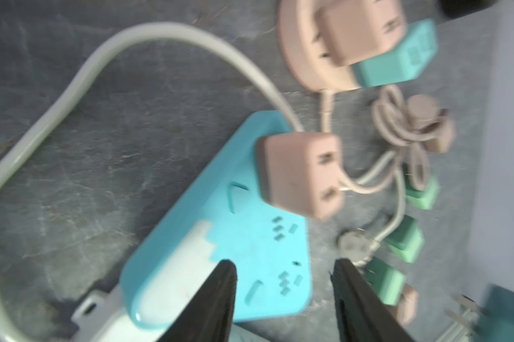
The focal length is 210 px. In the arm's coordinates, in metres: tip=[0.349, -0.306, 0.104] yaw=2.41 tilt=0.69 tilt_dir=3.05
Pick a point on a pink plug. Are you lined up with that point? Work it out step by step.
Pink plug: at (299, 174)
Where the gripper would land if lowered straight down: (243, 233)
Error right in the image ~ 0.016 m
Error up in the image ~ 0.037 m
Image right, in the arm's axes = (cos(yaw), sin(yaw)) = (cos(2.41), sin(2.41)) = (-0.744, 0.668)
Image up, in the arm's axes = (-sin(yaw), cos(yaw)) = (-0.668, -0.744)
Move = error right * image right + error up * image up = 0.016 * (-0.744, 0.668) + 0.037 * (-0.668, -0.744) = (-0.037, -0.017) m
New position = tip + move = (0.349, -0.306) + (-0.037, -0.017) = (0.312, -0.323) m
Distance to move = sqrt((-0.037)**2 + (-0.017)**2) = 0.041 m
Lined up (within 0.02 m)? 0.041 >= 0.02, so no
